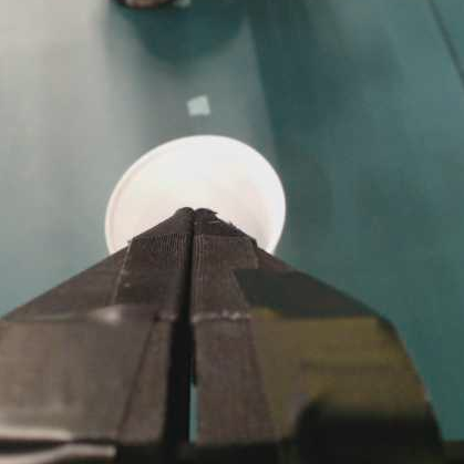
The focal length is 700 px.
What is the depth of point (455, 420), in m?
0.308
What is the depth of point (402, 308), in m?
0.338
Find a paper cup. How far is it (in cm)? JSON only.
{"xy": [191, 169], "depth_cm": 32.9}
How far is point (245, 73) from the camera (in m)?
0.424
